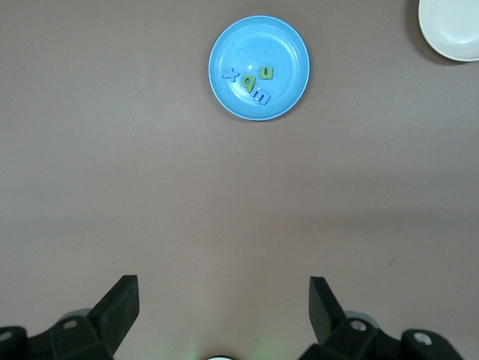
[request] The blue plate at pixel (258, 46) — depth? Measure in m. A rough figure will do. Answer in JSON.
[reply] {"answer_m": 0.58}
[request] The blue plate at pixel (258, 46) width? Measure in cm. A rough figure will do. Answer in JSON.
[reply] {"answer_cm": 20}
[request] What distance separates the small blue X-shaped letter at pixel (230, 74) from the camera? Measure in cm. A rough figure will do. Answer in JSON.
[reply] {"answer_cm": 59}
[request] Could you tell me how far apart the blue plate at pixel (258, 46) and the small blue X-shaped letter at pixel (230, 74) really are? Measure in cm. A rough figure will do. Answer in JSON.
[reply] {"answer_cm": 8}
